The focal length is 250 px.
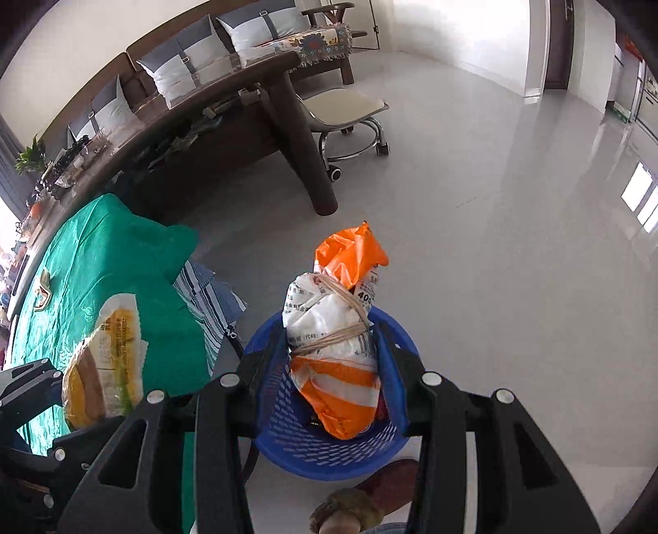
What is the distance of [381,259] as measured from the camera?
13.0cm

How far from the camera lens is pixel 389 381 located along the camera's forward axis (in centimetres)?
8.8

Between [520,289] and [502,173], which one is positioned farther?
[502,173]

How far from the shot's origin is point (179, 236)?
1.241ft

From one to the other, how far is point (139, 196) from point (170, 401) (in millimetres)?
920

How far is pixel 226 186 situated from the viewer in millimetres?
950

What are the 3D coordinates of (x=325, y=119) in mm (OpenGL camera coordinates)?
(-6, 471, -673)

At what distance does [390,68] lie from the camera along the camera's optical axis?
56.06 inches

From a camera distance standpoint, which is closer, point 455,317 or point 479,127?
point 455,317

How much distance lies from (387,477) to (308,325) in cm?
46.8

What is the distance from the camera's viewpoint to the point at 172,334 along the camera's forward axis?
20.1 cm

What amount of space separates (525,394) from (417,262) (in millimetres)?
444

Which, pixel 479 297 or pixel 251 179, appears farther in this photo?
pixel 251 179

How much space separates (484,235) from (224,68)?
6.270 feet

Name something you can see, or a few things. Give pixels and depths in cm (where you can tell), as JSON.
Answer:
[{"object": "wheeled stool", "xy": [350, 111], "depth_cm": 68.1}, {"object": "basket", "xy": [329, 460], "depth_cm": 28.1}, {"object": "striped cloth", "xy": [206, 296], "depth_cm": 47.8}, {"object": "wrapper", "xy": [103, 370]}, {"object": "dark wooden table", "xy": [279, 65], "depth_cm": 37.0}]

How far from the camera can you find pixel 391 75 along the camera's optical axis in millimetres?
1317

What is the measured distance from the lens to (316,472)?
24.6 cm

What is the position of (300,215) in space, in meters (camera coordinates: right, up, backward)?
(-0.088, 0.183, -0.779)
